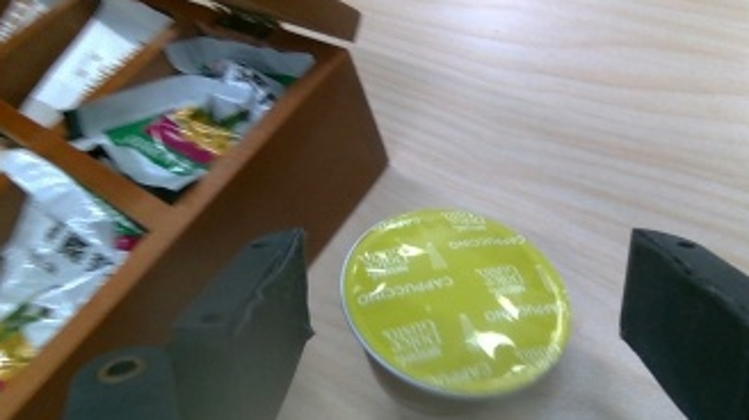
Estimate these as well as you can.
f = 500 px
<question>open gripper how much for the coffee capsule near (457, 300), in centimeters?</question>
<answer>4.9 cm</answer>
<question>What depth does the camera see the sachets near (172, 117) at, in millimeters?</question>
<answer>143 mm</answer>
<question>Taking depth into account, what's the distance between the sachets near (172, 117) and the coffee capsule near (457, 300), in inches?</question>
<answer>4.0 in</answer>
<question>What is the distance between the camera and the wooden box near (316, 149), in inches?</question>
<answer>5.7 in</answer>
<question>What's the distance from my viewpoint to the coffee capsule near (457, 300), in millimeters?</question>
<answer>98 mm</answer>
